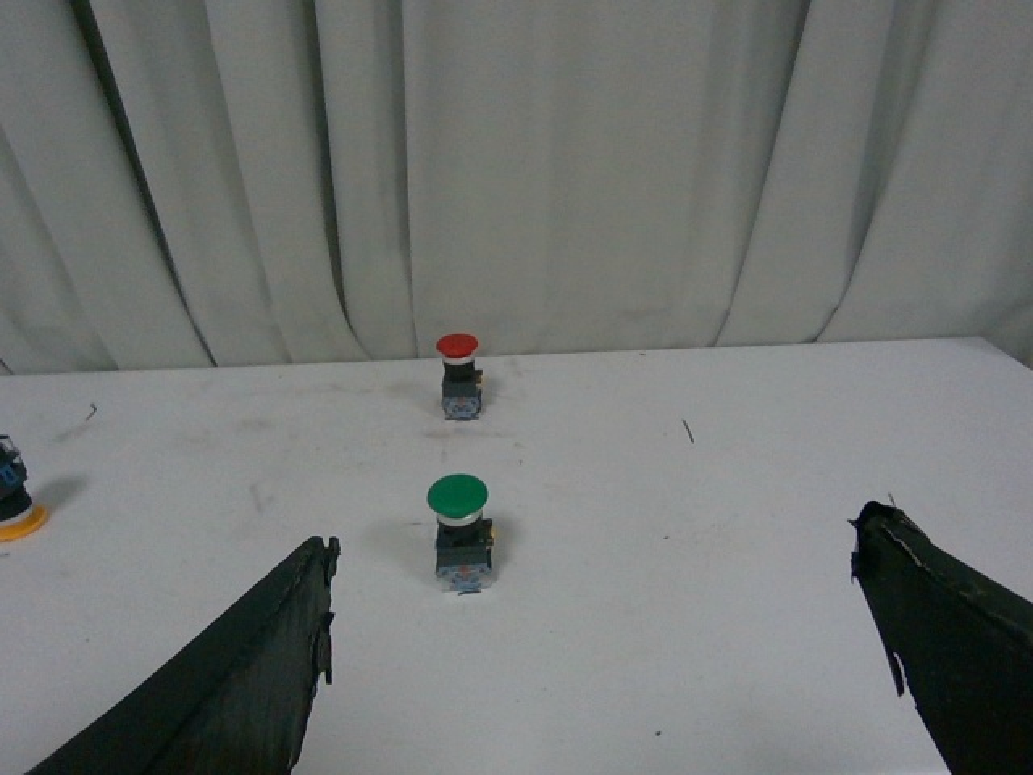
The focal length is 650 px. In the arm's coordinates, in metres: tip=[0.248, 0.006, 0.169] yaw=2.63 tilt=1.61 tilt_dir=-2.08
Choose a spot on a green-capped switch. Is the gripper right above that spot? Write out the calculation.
Green-capped switch: at (460, 535)
Spot straight below the gripper: below the image
Offset right in the image ≈ -0.054 m
Offset up in the image ≈ 0.257 m
Image right, in the arm's axes = (cos(yaw), sin(yaw)) = (cos(2.63), sin(2.63)) = (-0.872, 0.490)
Image up, in the arm's axes = (-sin(yaw), cos(yaw)) = (-0.490, -0.872)
Move = offset right · image right + offset up · image up = -0.054 · (-0.872, 0.490) + 0.257 · (-0.490, -0.872) = (-0.079, -0.251) m
Goal = tip + move = (0.248, 0.006) + (-0.079, -0.251) = (0.169, -0.245) m
Length of the move = √((-0.079)² + (-0.251)²) = 0.263 m
Lined up (within 0.02 m)? 0.263 ≥ 0.02, so no
